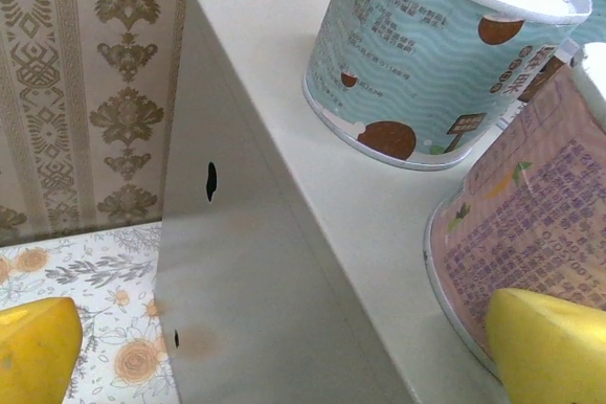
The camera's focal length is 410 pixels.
[request] Suppose a robot drags the blue can at pixel (439, 39) a little to the right. Relative to the image, is that toward the centre or away from the centre?
(A) away from the centre (B) toward the centre
[reply] (A) away from the centre
[request] Which direction, left or right, would you tug the pink can at pixel (533, 248) to get it farther from the middle of the image?
(A) right (B) left
[reply] (A) right
[request] If a loop walks image rows from top to bottom, which of the pink can at pixel (533, 248) or the blue can at pixel (439, 39) does it hit first?
(A) the pink can (B) the blue can
[reply] (B) the blue can
